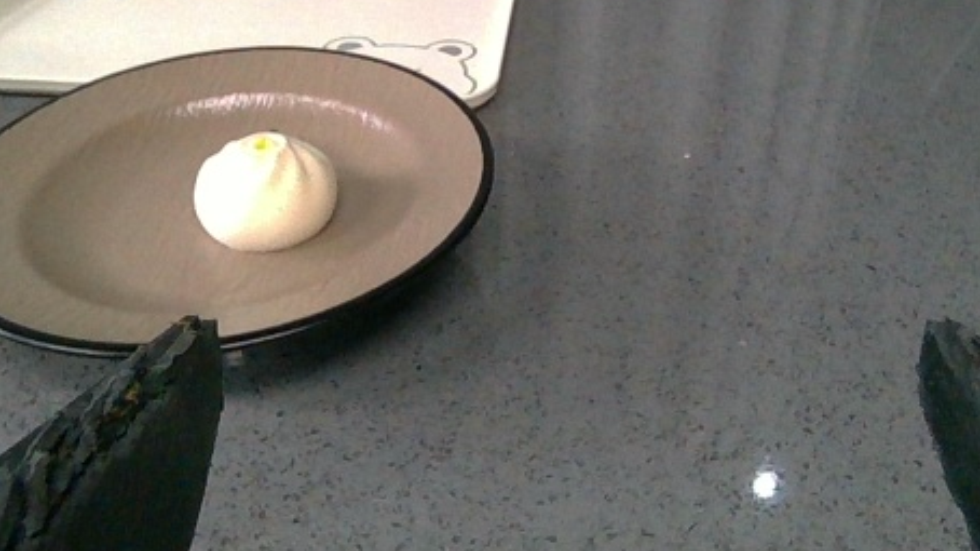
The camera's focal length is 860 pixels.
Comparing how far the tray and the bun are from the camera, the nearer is the bun.
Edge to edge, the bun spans 0.058 m.
